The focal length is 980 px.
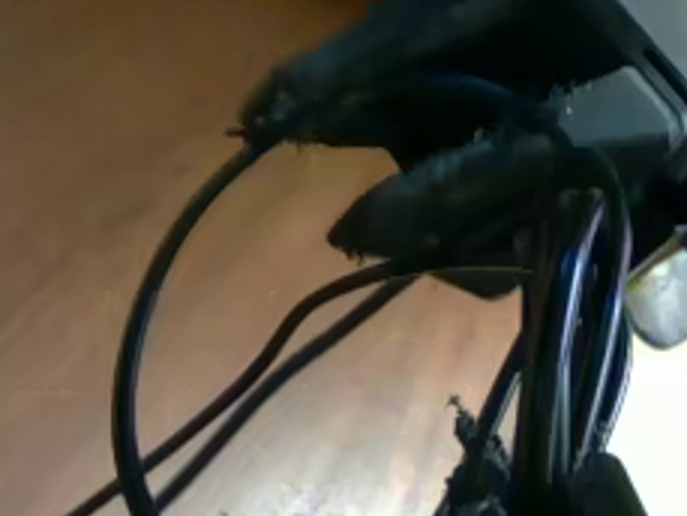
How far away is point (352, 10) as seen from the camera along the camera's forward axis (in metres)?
0.91

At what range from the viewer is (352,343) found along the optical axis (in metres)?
0.70

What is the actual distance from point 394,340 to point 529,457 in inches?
24.99

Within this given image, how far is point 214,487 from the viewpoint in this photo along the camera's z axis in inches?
22.87

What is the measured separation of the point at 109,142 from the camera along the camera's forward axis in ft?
2.17

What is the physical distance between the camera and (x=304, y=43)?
836mm

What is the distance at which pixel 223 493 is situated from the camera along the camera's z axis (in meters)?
0.58

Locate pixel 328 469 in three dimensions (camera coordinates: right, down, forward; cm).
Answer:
(-0.5, 12.9, 63.2)

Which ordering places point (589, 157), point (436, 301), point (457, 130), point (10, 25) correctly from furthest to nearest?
1. point (436, 301)
2. point (10, 25)
3. point (457, 130)
4. point (589, 157)

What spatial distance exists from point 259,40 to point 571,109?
0.63 metres

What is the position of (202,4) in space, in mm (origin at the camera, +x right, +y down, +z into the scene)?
(-106, -198, 783)

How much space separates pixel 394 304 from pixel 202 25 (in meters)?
0.26

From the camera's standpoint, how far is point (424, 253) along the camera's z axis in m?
0.20

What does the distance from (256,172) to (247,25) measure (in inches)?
5.89

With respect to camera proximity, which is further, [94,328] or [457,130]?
[94,328]

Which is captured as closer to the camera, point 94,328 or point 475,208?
point 475,208

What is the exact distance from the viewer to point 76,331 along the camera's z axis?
58.1cm

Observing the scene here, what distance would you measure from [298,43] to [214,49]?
8.9 cm

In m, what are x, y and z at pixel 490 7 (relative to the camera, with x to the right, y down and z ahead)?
(0.032, -0.056, 0.212)

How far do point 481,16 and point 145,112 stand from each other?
1.666 ft

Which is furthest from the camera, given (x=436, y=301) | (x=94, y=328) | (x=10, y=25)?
(x=436, y=301)

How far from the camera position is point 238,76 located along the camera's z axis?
30.17 inches
